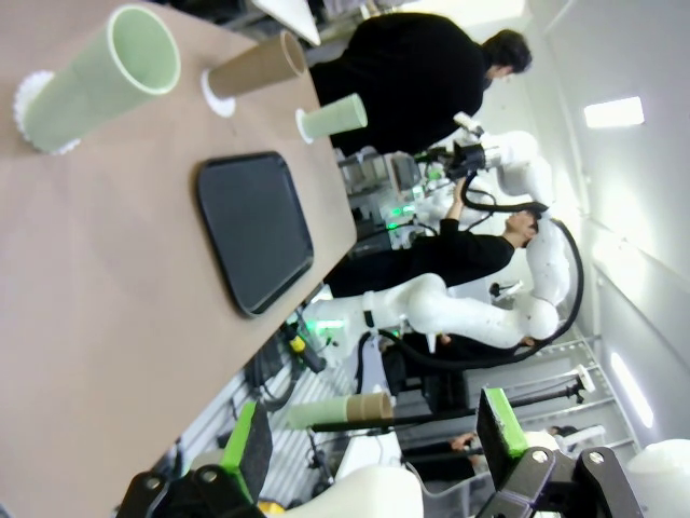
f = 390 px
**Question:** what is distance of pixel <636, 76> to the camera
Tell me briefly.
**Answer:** The photo places pixel <636, 76> at a depth of 2.02 meters.

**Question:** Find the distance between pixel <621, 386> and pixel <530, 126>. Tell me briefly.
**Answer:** Pixel <621, 386> and pixel <530, 126> sit about 3.33 meters from each other.

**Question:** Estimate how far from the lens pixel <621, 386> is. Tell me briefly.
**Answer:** Along the camera's viewing axis, pixel <621, 386> is 2.92 meters out.

